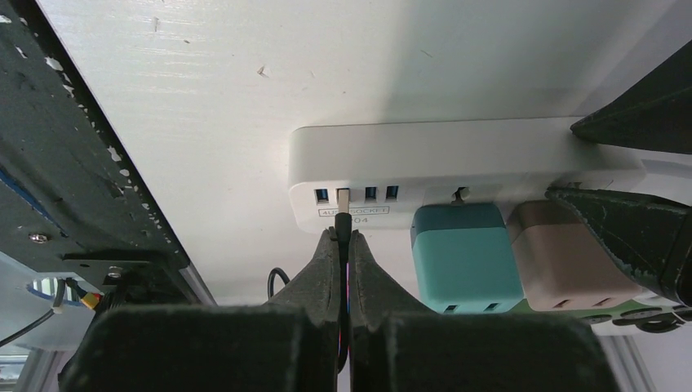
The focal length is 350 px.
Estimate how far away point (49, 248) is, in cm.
24.3
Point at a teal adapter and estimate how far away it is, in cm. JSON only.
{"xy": [467, 275], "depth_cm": 14.3}
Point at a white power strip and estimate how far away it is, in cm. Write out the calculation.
Position in the image: (500, 158)
Opposite edges: (290, 180), (643, 167)
Size in the image = √((643 - 290)² + (180 - 167)²) = 353 px
True size ≈ 15.0 cm
Depth = focal length · true size / size in the image = 350 · 15.0 / 353 = 14.9 cm
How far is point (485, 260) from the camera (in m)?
0.146
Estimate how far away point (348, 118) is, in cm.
15.8
